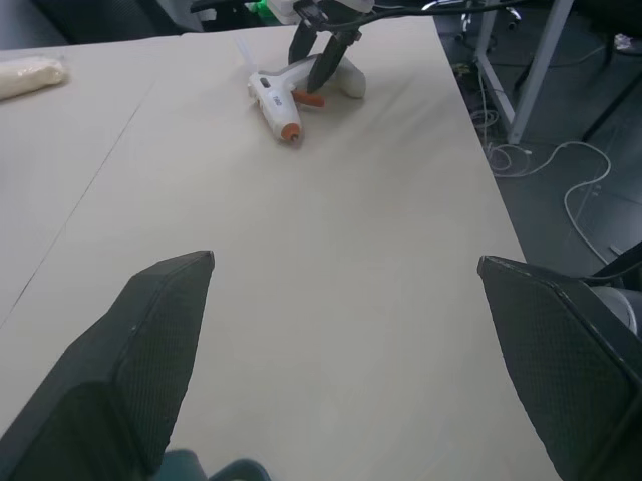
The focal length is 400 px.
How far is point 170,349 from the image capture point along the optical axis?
0.238ft

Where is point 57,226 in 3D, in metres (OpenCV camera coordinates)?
(-0.257, -0.015, 0.381)

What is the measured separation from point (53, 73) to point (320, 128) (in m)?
0.411

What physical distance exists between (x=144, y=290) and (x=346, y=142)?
1.163 feet

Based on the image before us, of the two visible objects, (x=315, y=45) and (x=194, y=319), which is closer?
(x=194, y=319)

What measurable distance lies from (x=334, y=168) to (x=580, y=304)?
0.322 metres

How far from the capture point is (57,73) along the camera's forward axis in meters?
0.548

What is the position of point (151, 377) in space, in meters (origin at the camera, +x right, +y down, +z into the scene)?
(-0.028, 0.023, 0.066)

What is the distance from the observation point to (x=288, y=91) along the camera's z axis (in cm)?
41.5

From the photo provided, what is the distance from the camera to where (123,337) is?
0.061m

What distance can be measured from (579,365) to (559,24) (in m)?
1.307

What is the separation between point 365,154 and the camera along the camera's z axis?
1.272ft

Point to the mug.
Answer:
(248, 470)

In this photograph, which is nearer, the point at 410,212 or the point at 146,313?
the point at 146,313

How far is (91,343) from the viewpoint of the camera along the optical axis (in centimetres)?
6.1

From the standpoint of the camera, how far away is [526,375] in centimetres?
8.1

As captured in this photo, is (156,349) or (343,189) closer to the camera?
(156,349)

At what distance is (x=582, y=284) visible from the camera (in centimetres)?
7.5
